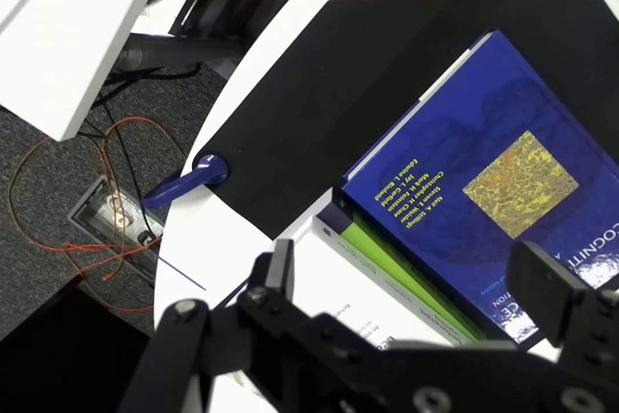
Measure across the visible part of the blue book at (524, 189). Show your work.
Physical span ≈ 18.4 cm
Edge pixels: (439, 277), (585, 129)
Span in pixels = √((585 - 439)² + (277 - 129)²) = 208 px
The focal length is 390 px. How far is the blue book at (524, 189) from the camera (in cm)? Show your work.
Distance = focal length · physical span / span in pixels = 390 · 18.4 / 208 = 34.5 cm
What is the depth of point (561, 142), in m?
0.343
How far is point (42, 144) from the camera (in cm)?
116.5
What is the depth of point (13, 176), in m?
1.207
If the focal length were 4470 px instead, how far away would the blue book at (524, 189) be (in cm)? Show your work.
Distance = focal length · physical span / span in pixels = 4470 · 18.4 / 208 = 395.4 cm
